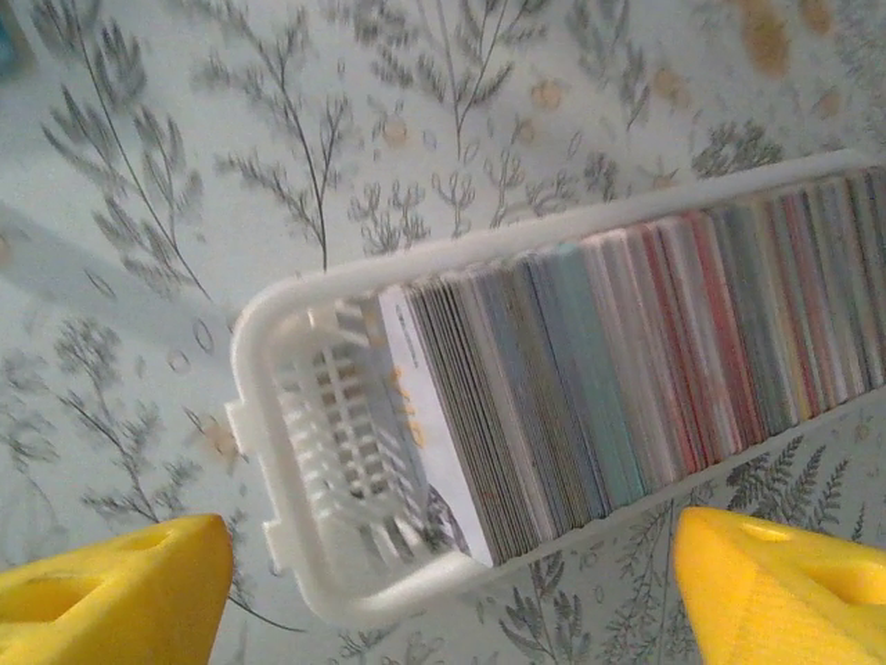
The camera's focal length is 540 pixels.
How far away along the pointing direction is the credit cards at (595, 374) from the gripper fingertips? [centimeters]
Roughly 7.3 centimeters.

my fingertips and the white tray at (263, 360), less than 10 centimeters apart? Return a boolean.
True

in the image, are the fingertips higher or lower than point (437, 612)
Higher.

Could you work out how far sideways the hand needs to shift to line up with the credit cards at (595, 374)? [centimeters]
4.5 centimeters to the right.

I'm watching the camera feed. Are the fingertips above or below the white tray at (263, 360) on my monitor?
Below.

